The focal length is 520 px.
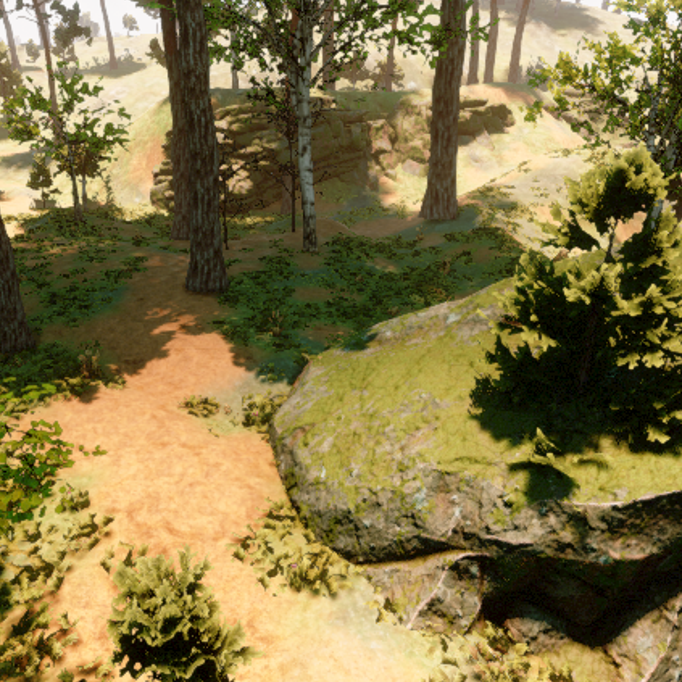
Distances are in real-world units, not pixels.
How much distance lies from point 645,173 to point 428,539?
5.85m

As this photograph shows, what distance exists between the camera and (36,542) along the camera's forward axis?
27.4ft

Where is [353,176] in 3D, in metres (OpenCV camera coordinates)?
(0.85, -12.43, 38.52)

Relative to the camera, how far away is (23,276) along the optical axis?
1836 centimetres

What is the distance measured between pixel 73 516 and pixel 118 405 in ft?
11.2

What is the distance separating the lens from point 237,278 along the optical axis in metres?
20.0

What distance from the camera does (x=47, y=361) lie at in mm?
13233

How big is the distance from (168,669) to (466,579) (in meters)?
5.18

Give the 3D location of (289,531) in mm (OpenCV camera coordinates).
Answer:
(-959, 3389, 9340)

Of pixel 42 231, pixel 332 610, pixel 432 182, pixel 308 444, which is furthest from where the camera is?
pixel 432 182

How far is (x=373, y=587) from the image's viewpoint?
839cm

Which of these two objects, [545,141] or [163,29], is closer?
[163,29]

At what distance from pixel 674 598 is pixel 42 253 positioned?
2340 cm

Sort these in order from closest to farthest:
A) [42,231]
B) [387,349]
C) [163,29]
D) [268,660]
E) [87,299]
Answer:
1. [268,660]
2. [387,349]
3. [87,299]
4. [163,29]
5. [42,231]

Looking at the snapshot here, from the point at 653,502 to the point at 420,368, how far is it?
4542 millimetres

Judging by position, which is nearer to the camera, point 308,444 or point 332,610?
point 332,610

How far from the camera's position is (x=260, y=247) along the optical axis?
25.5m

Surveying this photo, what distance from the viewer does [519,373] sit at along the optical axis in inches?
331

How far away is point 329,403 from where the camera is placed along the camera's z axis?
10883 mm

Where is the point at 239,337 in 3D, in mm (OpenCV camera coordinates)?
(-3105, -122, 15353)

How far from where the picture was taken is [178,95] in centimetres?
2391

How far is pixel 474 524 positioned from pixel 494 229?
2140cm

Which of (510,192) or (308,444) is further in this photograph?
(510,192)
